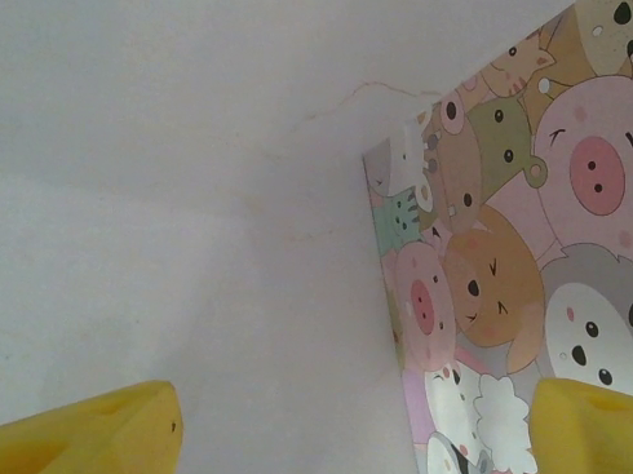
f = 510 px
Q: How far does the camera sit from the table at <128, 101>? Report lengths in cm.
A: 27.0 cm.
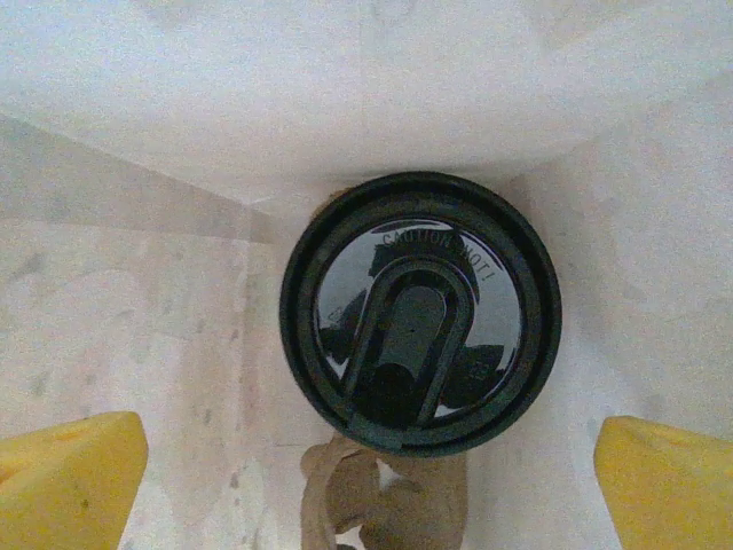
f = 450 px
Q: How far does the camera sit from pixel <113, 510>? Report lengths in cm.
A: 8.4 cm.
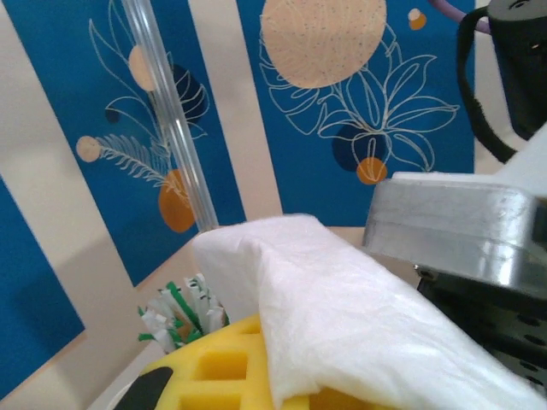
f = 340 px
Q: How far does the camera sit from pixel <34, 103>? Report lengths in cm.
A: 56.5 cm.
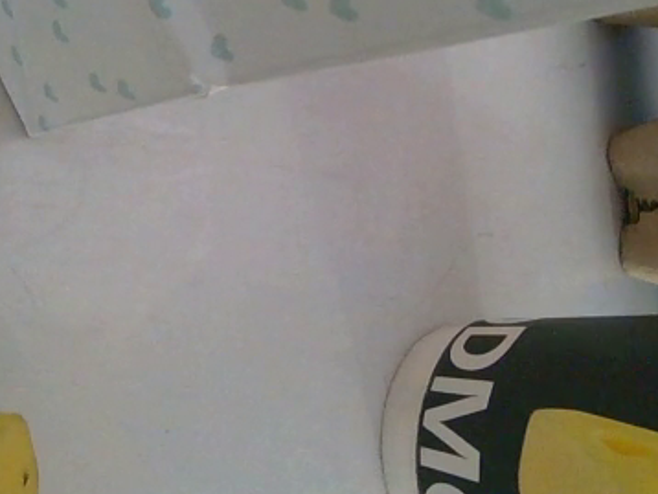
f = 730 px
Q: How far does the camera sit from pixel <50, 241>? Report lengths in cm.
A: 12.9 cm.
